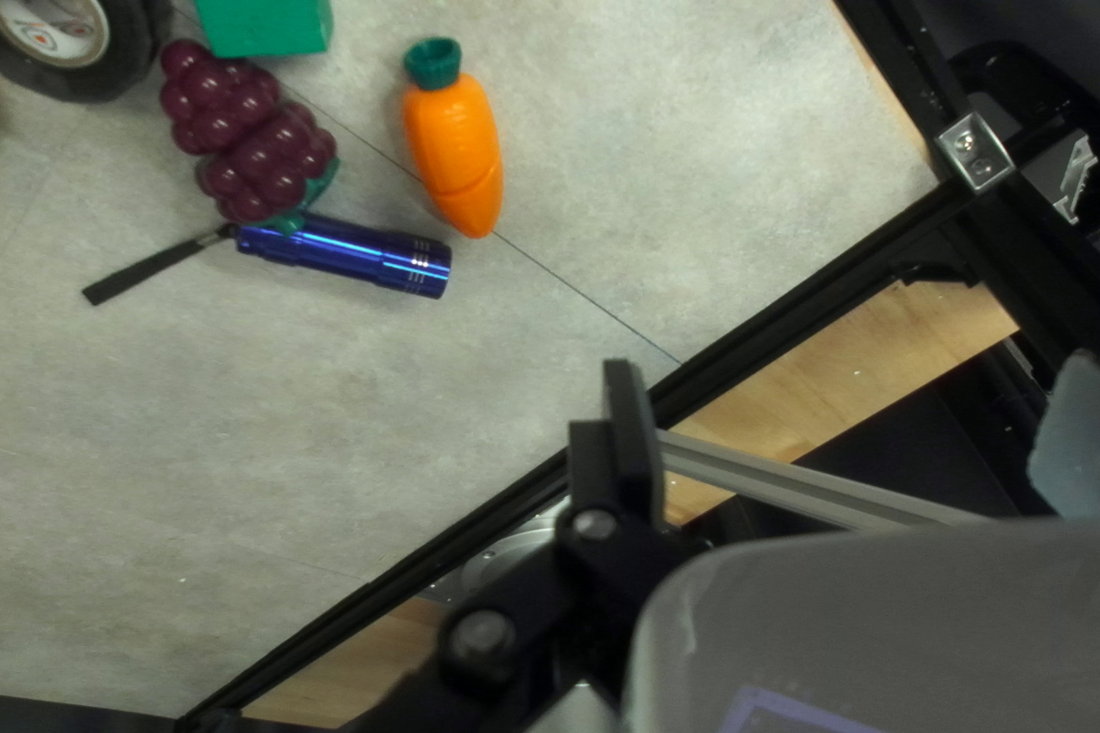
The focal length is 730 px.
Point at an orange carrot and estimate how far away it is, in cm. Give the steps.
Pixel: (456, 151)
Edges: (408, 149), (496, 128)
Size in pixels = sqrt((496 - 408)^2 + (149 - 128)^2) = 90 px
Physical size ≈ 3.4 cm
Depth = focal length * physical size / size in pixels = 730 * 3.4 / 90 = 27.6 cm
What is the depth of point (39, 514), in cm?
43.9
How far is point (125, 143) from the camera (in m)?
0.284
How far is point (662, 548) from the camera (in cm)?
10.0
